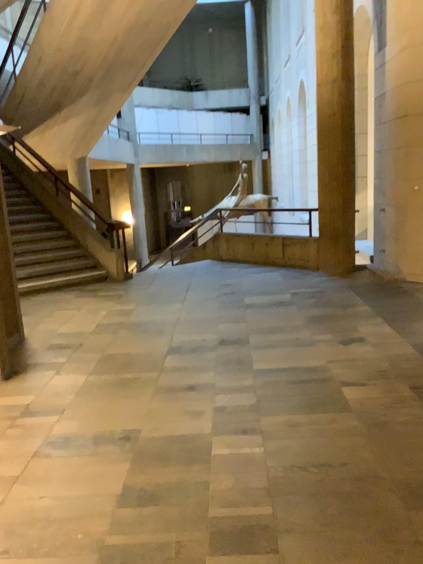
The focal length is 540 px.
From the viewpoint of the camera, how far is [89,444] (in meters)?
3.23

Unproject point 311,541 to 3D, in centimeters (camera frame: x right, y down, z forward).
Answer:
(42, 109, 228)

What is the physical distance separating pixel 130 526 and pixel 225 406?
4.28 feet

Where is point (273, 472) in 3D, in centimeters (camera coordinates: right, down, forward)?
(32, 99, 282)

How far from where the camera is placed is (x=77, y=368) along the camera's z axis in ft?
14.8

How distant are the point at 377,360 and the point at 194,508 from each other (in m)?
2.25

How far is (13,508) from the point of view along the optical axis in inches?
104

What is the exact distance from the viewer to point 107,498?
2.68 m

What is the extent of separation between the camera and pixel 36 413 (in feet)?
12.1

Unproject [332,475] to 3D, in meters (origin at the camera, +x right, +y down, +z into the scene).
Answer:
(0.61, 0.98, 2.75)

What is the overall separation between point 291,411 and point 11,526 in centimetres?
177

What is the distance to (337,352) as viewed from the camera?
4485 millimetres

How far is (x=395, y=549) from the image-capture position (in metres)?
2.20

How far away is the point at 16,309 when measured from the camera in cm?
469

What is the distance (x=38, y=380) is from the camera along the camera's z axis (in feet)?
14.1

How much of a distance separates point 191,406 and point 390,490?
1.47m
